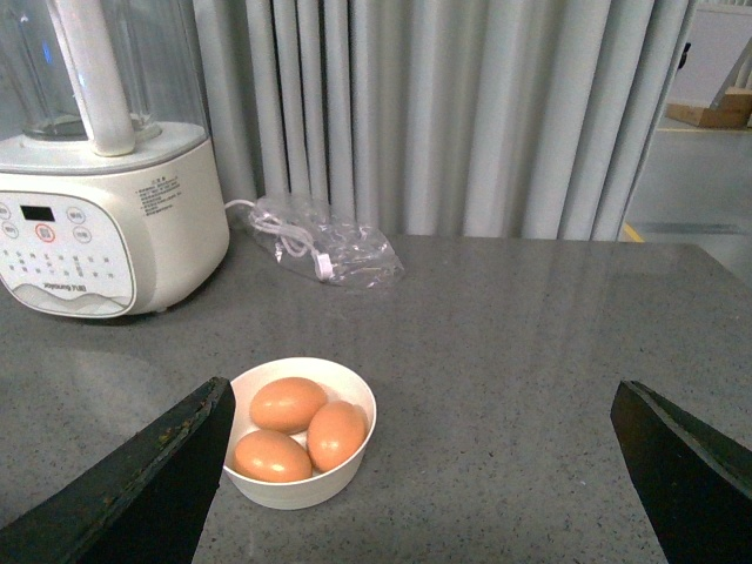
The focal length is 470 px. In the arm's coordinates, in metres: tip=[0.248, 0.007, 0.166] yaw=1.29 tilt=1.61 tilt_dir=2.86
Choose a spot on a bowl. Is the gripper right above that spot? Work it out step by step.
Bowl: at (295, 491)
Where the gripper would land: below the image
Error right in the image ≈ -0.065 m
Error up in the image ≈ 0.120 m
Image right, in the arm's axes = (cos(yaw), sin(yaw)) = (cos(1.29), sin(1.29)) = (0.277, 0.961)
Image up, in the arm's axes = (-sin(yaw), cos(yaw)) = (-0.961, 0.277)
Move = error right × image right + error up × image up = -0.065 × (0.277, 0.961) + 0.120 × (-0.961, 0.277) = (-0.133, -0.029) m
New position = tip + move = (0.248, 0.007) + (-0.133, -0.029) = (0.115, -0.022) m
Length of the move = √((-0.133)² + (-0.029)²) = 0.136 m
Lined up (within 0.02 m)? 0.136 ≥ 0.02, so no
